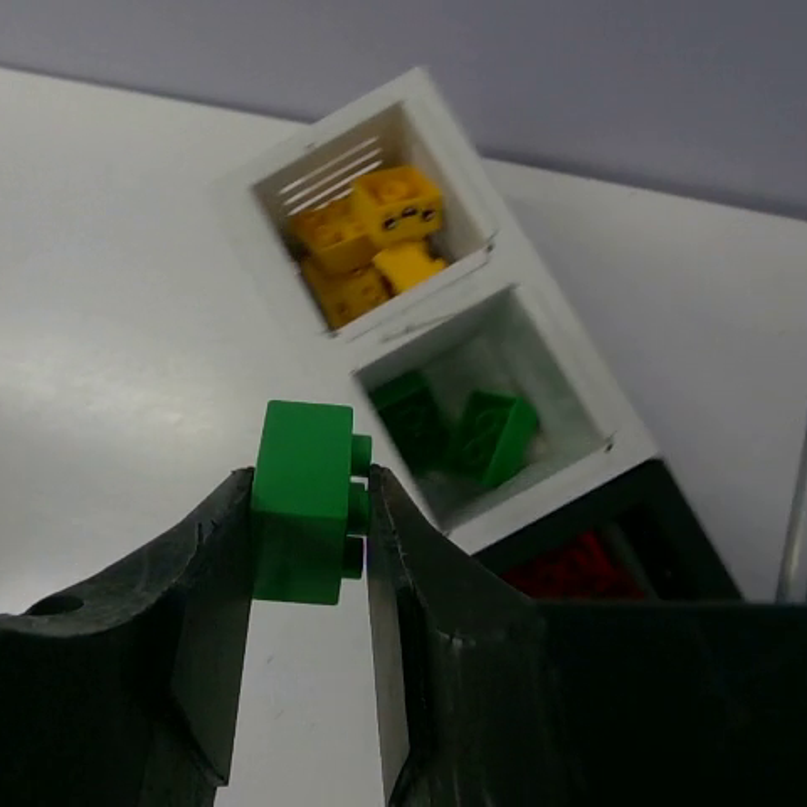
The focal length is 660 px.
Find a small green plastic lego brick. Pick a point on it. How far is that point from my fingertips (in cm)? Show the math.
Where the fingertips would meet: pixel (310, 482), depth ≈ 14.9 cm
Small green plastic lego brick: pixel (308, 508), depth ≈ 12.9 cm
Ahead = object depth - fingertip depth = 12.9 - 14.9 = -2.0 cm
Right of the fingertips ≈ 0.0 cm
Down from the fingertips ≈ 0.3 cm
Total distance = sqrt(ahead^2 + right^2 + down^2) = sqrt((-2.0)^2 + 0.0^2 + 0.3^2) = 2.0 cm
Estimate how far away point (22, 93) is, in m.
0.44
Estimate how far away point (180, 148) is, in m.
0.42
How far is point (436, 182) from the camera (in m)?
0.29
